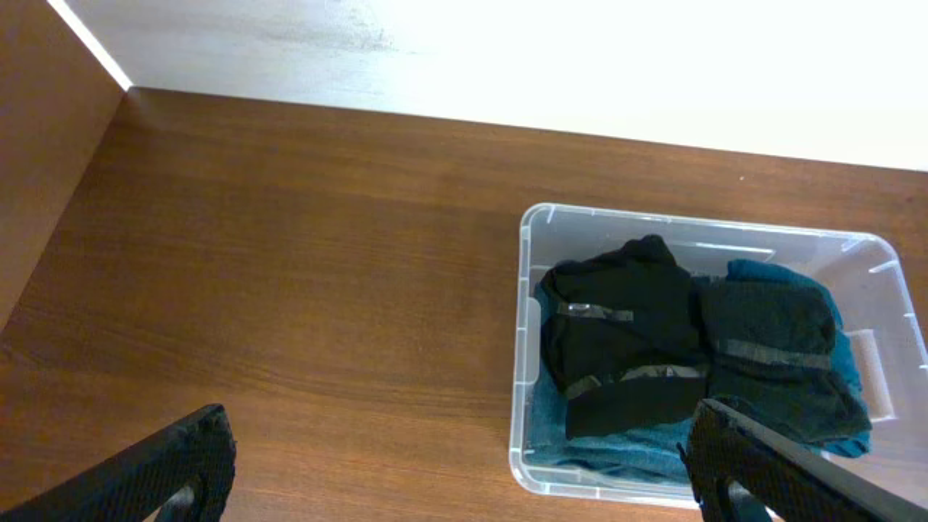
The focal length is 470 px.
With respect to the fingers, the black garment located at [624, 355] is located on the right.
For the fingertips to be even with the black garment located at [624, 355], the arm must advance 291 mm.
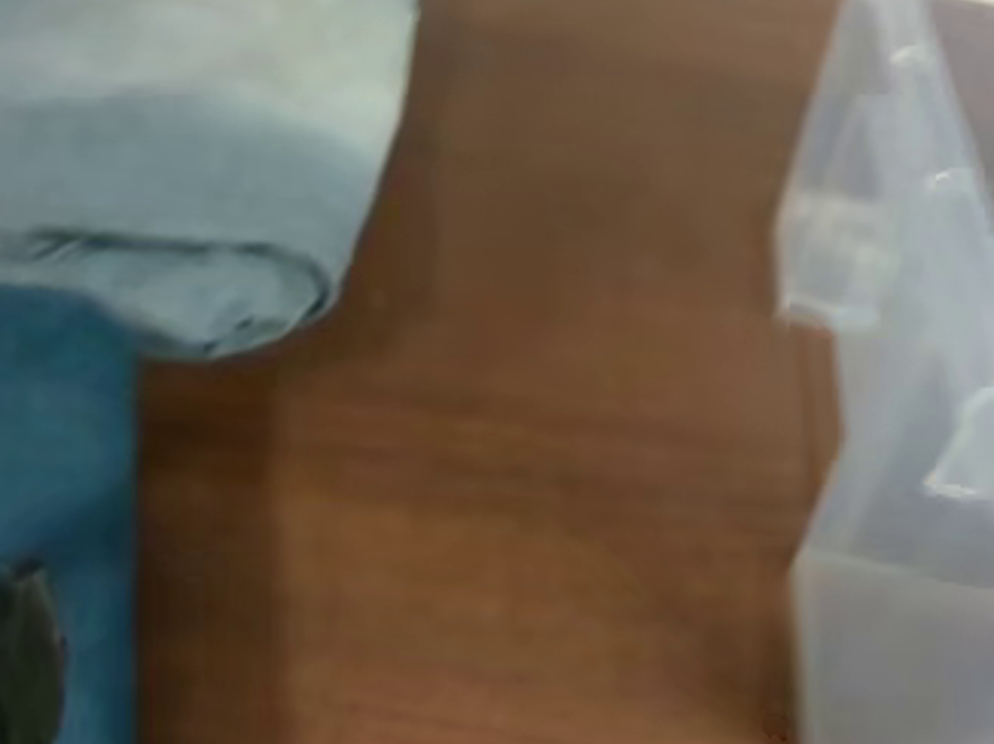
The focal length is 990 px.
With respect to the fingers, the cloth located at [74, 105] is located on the left.
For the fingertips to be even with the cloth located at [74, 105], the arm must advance 220 mm.
